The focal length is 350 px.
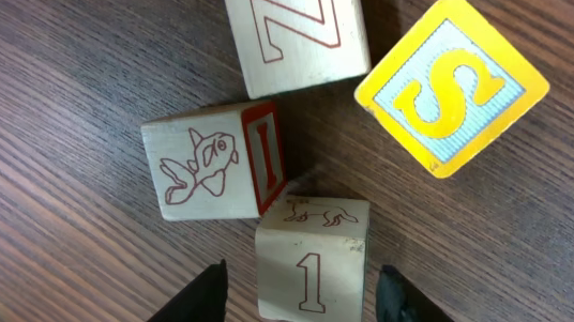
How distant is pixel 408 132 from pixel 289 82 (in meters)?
0.029

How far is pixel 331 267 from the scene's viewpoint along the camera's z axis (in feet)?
0.302

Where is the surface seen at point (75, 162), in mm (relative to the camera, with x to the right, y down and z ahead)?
(-85, 0, 143)

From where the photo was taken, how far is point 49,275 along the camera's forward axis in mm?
166

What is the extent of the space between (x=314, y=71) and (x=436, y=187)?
0.191 ft

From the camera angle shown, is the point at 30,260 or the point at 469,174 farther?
the point at 30,260

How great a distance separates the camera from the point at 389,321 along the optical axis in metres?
0.081

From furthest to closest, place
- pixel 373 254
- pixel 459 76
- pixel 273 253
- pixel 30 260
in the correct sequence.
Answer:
pixel 30 260 > pixel 373 254 > pixel 273 253 > pixel 459 76

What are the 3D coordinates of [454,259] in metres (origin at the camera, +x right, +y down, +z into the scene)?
(0.056, 0.033, 0.113)

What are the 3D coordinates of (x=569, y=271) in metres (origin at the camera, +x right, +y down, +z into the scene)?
(0.088, 0.034, 0.104)

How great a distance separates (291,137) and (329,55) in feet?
0.140

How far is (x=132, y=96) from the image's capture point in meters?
0.128

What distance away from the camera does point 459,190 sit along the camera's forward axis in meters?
0.106

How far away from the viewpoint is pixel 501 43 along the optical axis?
0.067 m

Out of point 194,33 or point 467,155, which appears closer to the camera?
point 467,155

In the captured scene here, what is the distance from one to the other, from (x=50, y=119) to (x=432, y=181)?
5.69 inches

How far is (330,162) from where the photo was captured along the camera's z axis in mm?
115

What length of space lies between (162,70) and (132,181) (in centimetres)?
4.6

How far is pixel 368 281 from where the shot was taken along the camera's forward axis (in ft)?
0.405

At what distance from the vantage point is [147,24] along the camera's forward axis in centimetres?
11.8

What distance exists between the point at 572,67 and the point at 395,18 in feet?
0.162

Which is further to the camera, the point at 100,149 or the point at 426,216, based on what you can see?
the point at 100,149

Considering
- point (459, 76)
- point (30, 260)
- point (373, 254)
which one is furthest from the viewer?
point (30, 260)
